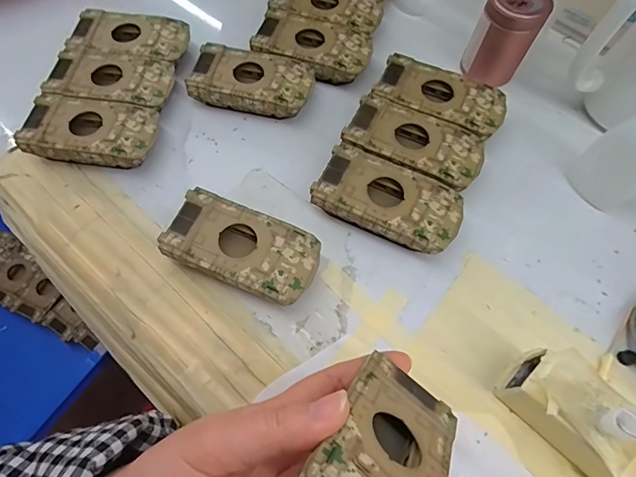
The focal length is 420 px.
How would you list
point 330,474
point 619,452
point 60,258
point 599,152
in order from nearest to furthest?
1. point 330,474
2. point 619,452
3. point 60,258
4. point 599,152

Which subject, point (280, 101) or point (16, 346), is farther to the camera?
point (16, 346)

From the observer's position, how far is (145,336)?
0.818 ft

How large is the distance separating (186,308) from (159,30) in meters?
0.244

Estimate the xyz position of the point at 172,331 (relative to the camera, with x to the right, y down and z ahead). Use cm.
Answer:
(-9.0, 5.7, 25.0)

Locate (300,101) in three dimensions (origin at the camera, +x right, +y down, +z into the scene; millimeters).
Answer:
(-14, -106, 324)

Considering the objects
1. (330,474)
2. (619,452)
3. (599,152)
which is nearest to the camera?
(330,474)

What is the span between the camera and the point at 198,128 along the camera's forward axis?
33.1cm

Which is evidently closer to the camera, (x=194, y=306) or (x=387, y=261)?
(x=194, y=306)

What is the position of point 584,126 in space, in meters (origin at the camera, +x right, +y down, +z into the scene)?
(0.213, -0.090, 0.355)

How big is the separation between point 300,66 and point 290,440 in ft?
0.923

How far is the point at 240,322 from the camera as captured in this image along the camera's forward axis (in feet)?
0.860

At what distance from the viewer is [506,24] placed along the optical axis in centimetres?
32.4

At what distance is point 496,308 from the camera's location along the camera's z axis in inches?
11.04

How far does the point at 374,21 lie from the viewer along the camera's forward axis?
0.370 m

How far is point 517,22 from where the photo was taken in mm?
321

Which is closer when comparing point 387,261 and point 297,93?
point 387,261

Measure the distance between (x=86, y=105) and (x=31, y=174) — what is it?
0.067 m

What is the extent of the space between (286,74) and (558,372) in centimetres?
27.1

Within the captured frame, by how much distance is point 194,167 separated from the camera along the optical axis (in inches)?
12.37

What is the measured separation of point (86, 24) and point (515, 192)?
0.375 m

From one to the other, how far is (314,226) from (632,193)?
21.6 cm

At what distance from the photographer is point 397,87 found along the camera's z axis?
0.330 metres
